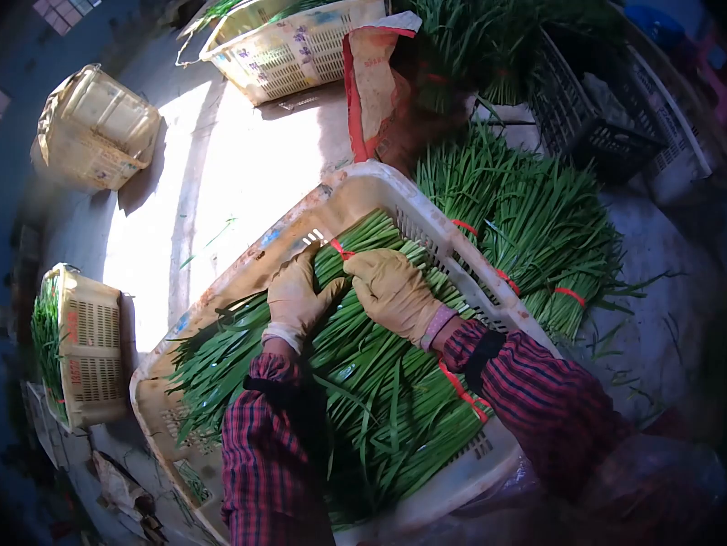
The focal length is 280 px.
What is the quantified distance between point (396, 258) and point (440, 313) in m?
0.10

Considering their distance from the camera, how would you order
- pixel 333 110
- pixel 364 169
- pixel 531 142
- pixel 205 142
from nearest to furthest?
pixel 364 169, pixel 531 142, pixel 333 110, pixel 205 142

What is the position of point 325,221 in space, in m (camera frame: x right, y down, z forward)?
(-0.058, -0.078, 0.421)

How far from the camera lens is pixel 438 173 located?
654mm

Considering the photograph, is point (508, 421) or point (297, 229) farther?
point (297, 229)

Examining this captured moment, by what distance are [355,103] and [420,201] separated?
32.4cm

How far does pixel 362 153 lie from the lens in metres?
0.63

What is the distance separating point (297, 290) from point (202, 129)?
3.692 feet

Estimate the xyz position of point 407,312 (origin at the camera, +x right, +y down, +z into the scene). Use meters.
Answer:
(0.055, 0.050, 0.345)

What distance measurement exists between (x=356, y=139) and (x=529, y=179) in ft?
1.38

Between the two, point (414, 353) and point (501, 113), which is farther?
point (501, 113)

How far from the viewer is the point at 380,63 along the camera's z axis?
0.49 meters

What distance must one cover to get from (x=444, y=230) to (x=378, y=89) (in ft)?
1.34

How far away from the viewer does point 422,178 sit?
0.67 m

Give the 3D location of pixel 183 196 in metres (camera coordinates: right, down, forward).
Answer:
(-0.733, -0.309, 0.940)

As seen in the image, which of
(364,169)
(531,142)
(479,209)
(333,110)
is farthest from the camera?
(333,110)

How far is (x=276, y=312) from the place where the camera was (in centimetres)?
39.5

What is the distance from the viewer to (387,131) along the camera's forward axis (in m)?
0.75

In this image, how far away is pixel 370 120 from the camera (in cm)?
58.6

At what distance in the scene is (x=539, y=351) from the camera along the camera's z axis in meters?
0.26

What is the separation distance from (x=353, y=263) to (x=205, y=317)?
259 mm

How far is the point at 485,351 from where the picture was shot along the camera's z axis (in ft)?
0.94
